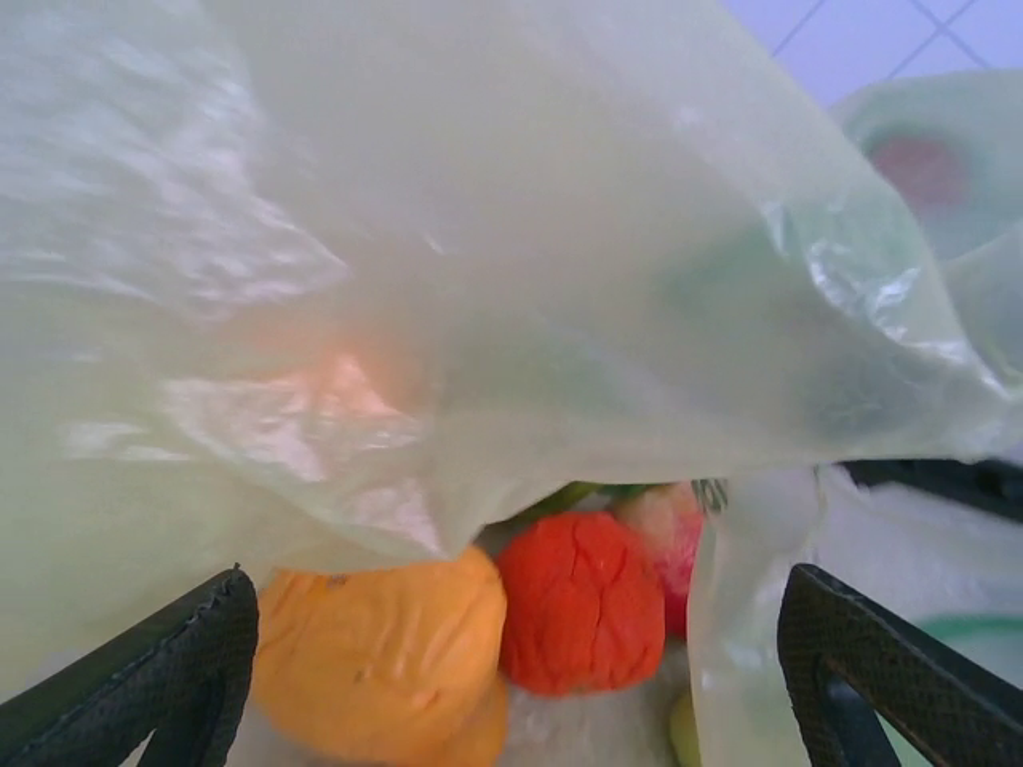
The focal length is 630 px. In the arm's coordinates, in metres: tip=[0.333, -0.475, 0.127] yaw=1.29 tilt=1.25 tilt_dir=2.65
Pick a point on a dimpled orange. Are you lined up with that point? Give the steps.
Dimpled orange: at (378, 647)
Spot straight below the gripper: (349, 705)
Error right in the image: about 0.002 m
Error up in the image: about 0.012 m
Image right, in the arm's axes = (cos(yaw), sin(yaw)) = (cos(1.29), sin(1.29)) = (0.277, 0.961)
Image up, in the arm's axes = (-sin(yaw), cos(yaw)) = (-0.961, 0.277)
Move = error right * image right + error up * image up = 0.002 * (0.277, 0.961) + 0.012 * (-0.961, 0.277) = (-0.011, 0.005) m
Goal = tip + move = (0.333, -0.475) + (-0.011, 0.005) = (0.322, -0.470) m
Length of the move = sqrt((-0.011)^2 + 0.005^2) = 0.012 m
Lined up (within 0.02 m)? 0.012 < 0.02, so yes
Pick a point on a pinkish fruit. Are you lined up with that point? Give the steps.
Pinkish fruit: at (680, 534)
Spot straight below the gripper: (349, 705)
Error right in the image: about 0.107 m
Error up in the image: about 0.068 m
Image right, in the arm's axes = (cos(yaw), sin(yaw)) = (cos(1.29), sin(1.29)) = (0.277, 0.961)
Image up, in the arm's axes = (-sin(yaw), cos(yaw)) = (-0.961, 0.277)
Move = error right * image right + error up * image up = 0.107 * (0.277, 0.961) + 0.068 * (-0.961, 0.277) = (-0.036, 0.122) m
Goal = tip + move = (0.333, -0.475) + (-0.036, 0.122) = (0.297, -0.353) m
Length of the move = sqrt((-0.036)^2 + 0.122^2) = 0.127 m
Lined up (within 0.02 m)? 0.127 >= 0.02, so no
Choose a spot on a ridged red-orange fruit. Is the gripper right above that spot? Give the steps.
Ridged red-orange fruit: at (584, 600)
Spot straight below the gripper: (349, 705)
Error right in the image: about 0.063 m
Error up in the image: about 0.036 m
Image right, in the arm's axes = (cos(yaw), sin(yaw)) = (cos(1.29), sin(1.29)) = (0.277, 0.961)
Image up, in the arm's axes = (-sin(yaw), cos(yaw)) = (-0.961, 0.277)
Move = error right * image right + error up * image up = 0.063 * (0.277, 0.961) + 0.036 * (-0.961, 0.277) = (-0.017, 0.071) m
Goal = tip + move = (0.333, -0.475) + (-0.017, 0.071) = (0.316, -0.404) m
Length of the move = sqrt((-0.017)^2 + 0.071^2) = 0.073 m
Lined up (within 0.02 m)? 0.073 >= 0.02, so no
